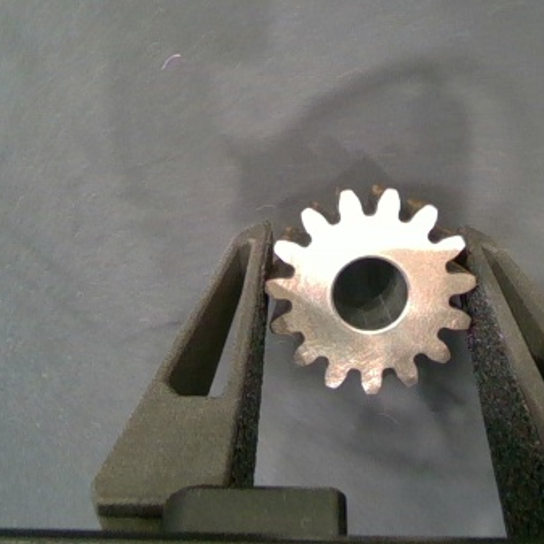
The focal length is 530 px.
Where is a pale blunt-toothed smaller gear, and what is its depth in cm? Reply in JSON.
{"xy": [352, 330], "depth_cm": 10.9}
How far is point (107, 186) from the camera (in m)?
0.14
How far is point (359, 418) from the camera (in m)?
0.15
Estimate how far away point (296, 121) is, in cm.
13.6
